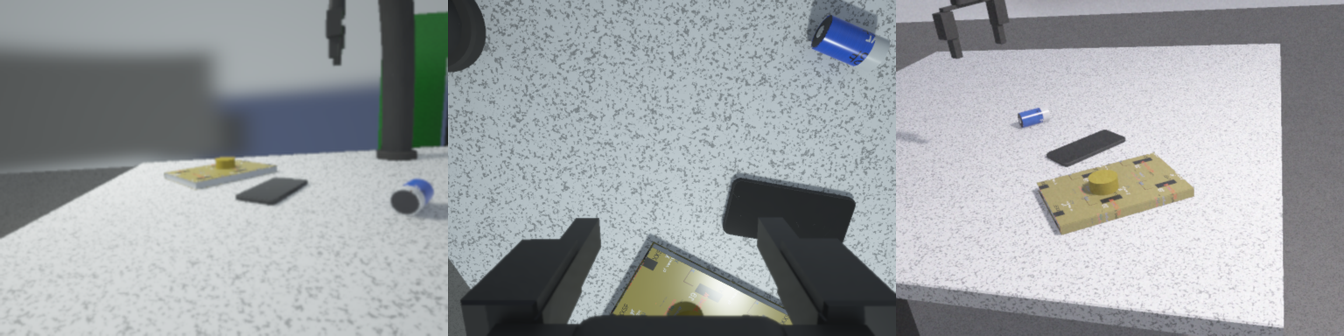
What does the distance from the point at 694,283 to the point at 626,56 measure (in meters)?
0.271

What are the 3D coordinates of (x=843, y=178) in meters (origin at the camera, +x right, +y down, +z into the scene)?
(0.196, 0.012, 0.373)

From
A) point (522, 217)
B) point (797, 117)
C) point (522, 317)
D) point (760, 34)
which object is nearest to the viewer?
point (522, 317)

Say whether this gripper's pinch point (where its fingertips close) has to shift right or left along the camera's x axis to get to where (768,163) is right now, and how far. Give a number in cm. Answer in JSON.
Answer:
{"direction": "right", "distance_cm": 10.6}

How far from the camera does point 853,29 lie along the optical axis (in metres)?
0.304

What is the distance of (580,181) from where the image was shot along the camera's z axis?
378 mm

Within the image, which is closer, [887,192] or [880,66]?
[880,66]

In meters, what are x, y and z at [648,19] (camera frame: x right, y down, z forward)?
(-0.024, -0.150, 0.332)

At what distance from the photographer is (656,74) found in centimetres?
34.6

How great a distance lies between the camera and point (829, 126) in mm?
358

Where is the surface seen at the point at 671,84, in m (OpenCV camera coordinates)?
(0.000, -0.089, 0.348)

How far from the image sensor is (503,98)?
0.354 meters

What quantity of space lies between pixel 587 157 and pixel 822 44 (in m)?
0.268

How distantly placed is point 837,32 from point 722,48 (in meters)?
0.107

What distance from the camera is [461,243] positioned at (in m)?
0.401

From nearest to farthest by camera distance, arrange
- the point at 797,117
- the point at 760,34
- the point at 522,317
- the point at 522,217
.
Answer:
the point at 522,317
the point at 760,34
the point at 797,117
the point at 522,217

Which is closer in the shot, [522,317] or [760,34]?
[522,317]

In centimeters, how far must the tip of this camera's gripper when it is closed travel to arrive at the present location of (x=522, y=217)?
29.5

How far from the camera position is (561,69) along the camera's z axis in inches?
13.62

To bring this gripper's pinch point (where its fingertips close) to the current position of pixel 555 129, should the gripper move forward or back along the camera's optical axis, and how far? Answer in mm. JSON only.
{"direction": "forward", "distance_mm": 202}

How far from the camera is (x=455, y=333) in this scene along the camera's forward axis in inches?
48.33

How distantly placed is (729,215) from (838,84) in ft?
0.602

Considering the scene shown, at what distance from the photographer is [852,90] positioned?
348 millimetres

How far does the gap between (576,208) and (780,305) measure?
0.285 meters

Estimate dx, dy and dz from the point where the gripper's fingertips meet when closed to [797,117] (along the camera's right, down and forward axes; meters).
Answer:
(0.133, -0.086, 0.195)

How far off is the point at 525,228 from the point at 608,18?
0.257 meters
